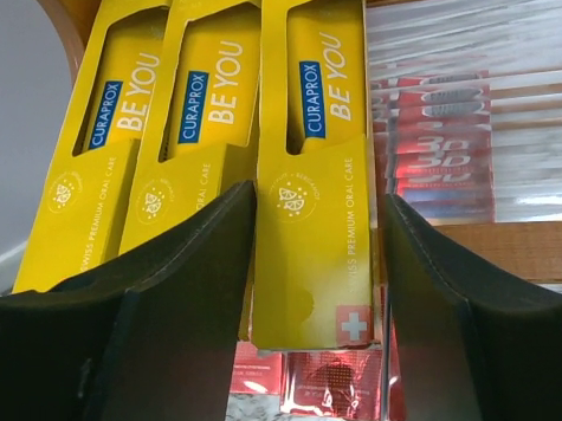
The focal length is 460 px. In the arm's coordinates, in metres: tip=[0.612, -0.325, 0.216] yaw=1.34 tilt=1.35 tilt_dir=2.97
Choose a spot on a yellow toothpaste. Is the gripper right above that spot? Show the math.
Yellow toothpaste: at (324, 27)
Spot straight below the gripper: (312, 204)
Offset right in the image ≈ 0.005 m
Offset up in the image ≈ 0.069 m
Image right, in the arm's axes = (cos(yaw), sin(yaw)) = (cos(1.34), sin(1.34)) = (0.229, 0.973)
Image up, in the arm's axes = (-sin(yaw), cos(yaw)) = (-0.973, 0.229)
Move = offset right × image right + offset up × image up = 0.005 × (0.229, 0.973) + 0.069 × (-0.973, 0.229) = (-0.066, 0.021) m
Target = tip + move = (0.612, -0.325) + (-0.066, 0.021) = (0.546, -0.304) m
Length of the move = √((-0.066)² + 0.021²) = 0.069 m
Lined up (within 0.02 m)? 0.069 ≥ 0.02, so no
